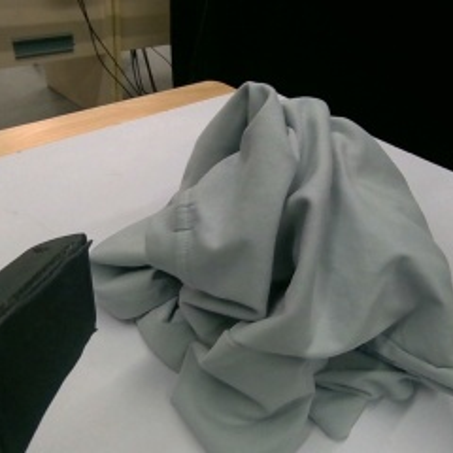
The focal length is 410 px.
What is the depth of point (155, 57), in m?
1.88
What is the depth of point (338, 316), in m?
0.20
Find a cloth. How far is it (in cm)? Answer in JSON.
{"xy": [297, 274], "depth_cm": 19.9}
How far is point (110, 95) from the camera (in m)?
1.61
